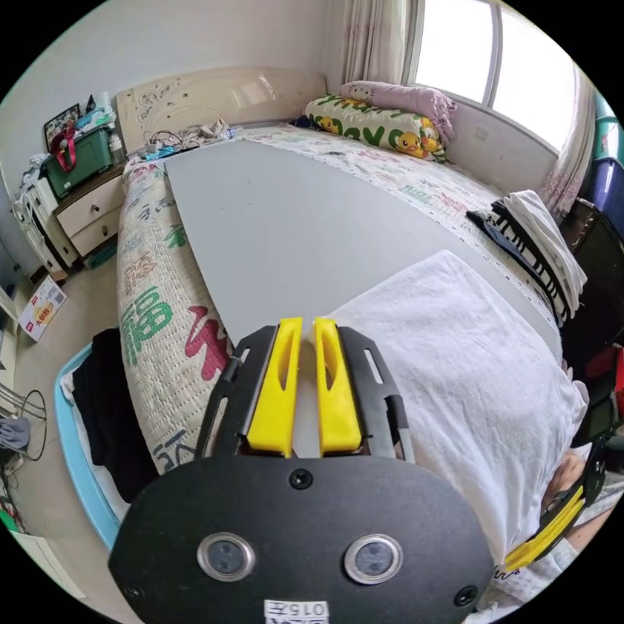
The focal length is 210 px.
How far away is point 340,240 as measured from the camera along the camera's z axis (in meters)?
0.416

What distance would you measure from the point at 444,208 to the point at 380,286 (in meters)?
0.612

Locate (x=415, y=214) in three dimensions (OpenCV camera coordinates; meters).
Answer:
(0.310, -0.288, 0.540)

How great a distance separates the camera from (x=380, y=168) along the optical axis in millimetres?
860

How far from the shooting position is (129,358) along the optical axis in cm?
26.8

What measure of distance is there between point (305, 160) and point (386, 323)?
2.873 feet

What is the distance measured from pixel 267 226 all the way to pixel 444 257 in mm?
402

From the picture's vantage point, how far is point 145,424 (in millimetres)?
214

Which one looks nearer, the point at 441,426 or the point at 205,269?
the point at 441,426

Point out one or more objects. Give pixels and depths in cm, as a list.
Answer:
- white short sleeve (467, 375): 24.4 cm
- grey board (274, 227): 43.3 cm

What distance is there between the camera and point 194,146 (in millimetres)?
1219

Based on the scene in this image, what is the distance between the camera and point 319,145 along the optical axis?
112.1 cm

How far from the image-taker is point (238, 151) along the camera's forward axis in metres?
0.947

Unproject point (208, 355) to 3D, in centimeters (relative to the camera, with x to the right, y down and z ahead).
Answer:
(-14.5, 6.1, 26.9)

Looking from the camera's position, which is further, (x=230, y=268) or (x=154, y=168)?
(x=154, y=168)

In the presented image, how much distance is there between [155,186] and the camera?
0.699 m

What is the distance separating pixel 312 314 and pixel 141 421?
12.20 inches

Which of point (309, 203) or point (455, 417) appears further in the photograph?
point (309, 203)
